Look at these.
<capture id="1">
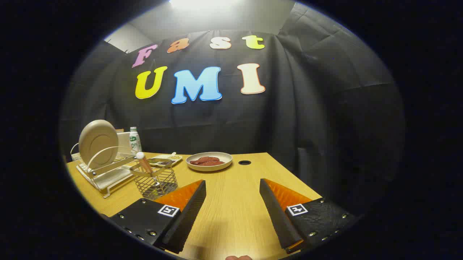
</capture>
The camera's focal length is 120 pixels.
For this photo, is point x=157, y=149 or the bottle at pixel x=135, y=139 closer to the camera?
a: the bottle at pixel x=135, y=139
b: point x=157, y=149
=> a
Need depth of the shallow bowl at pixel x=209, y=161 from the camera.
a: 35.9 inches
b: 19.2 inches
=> b
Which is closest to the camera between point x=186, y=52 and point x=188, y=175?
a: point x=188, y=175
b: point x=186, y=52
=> a
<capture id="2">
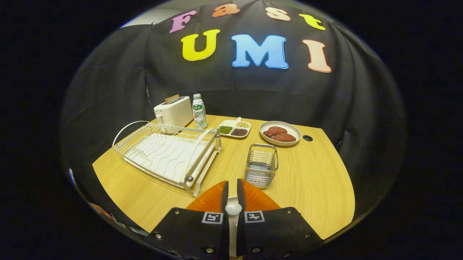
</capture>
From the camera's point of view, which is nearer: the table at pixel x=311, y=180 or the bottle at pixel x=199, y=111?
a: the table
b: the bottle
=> a
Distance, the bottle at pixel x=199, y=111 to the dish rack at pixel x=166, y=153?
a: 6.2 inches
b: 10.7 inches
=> b
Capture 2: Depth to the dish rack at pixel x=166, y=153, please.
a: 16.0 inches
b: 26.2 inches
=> a
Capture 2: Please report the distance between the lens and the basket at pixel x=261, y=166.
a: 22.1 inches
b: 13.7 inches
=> b
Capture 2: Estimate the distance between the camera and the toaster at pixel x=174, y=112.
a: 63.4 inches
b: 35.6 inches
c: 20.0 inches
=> c
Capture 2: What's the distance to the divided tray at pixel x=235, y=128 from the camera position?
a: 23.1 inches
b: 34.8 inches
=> a
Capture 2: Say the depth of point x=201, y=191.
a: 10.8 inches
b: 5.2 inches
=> a
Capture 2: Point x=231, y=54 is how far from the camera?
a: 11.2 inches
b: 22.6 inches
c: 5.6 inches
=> b
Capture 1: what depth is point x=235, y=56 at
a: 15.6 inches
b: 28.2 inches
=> b
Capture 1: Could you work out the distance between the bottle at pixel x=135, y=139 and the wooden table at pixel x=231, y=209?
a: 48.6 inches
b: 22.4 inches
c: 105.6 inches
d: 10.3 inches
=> b
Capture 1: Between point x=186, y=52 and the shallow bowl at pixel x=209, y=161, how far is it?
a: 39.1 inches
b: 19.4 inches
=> a
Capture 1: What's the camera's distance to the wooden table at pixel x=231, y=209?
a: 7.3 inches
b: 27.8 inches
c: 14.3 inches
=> a
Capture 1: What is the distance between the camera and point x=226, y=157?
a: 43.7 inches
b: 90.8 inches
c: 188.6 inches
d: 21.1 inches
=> d
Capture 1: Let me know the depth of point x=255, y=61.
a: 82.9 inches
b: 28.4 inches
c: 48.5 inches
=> b
